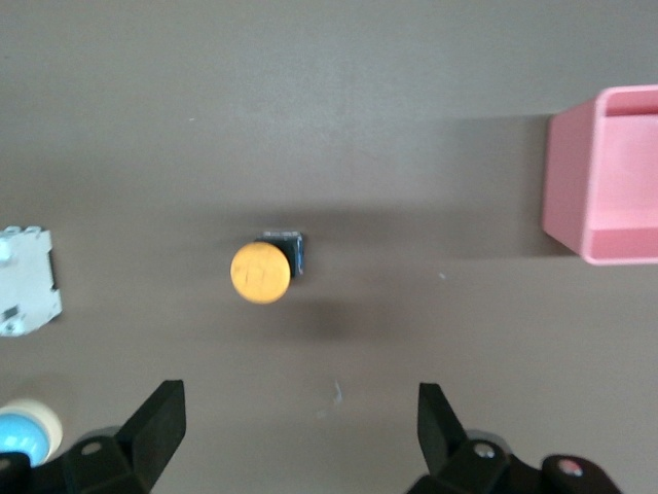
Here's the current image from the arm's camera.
| the yellow button near (259, 267) aperture needed | 38 mm. |
| measured distance the yellow button near (259, 267) to the pink box near (586, 177) | 216 mm. |
